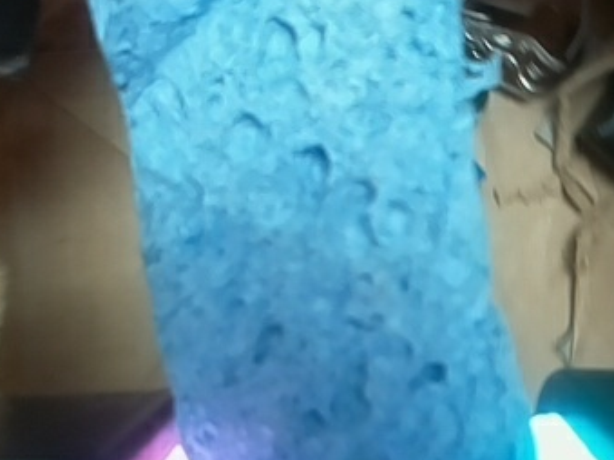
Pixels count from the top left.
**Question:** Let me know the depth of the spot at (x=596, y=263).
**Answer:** Roughly 20.8 cm.

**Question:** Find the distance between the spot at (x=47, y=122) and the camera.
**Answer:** 19.8 cm from the camera.

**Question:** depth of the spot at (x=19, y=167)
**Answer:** 19.6 cm or so.

